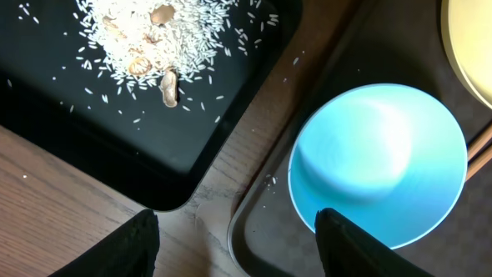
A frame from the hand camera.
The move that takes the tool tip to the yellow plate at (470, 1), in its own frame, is 17.4 cm right, 6.9 cm up and 14.8 cm forward.
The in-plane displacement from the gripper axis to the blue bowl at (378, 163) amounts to 12.1 cm right and 5.5 cm down.
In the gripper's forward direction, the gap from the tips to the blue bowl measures 12.0 cm.
